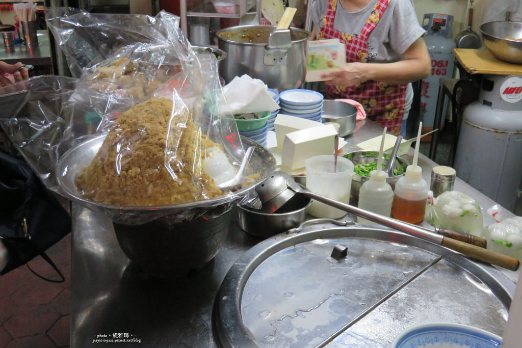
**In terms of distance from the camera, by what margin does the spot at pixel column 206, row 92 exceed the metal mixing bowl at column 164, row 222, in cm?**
21

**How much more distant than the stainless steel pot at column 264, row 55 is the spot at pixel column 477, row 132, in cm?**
77

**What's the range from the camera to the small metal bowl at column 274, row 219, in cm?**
130

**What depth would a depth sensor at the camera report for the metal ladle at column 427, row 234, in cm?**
122

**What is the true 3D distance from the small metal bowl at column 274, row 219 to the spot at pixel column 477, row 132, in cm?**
156

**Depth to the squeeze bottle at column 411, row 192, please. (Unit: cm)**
134

